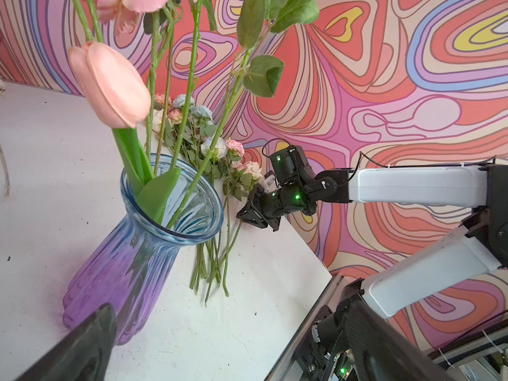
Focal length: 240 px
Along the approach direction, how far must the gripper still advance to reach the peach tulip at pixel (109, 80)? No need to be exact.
The peach tulip at pixel (109, 80): 0.08m.
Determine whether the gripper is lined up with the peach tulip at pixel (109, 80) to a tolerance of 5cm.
no
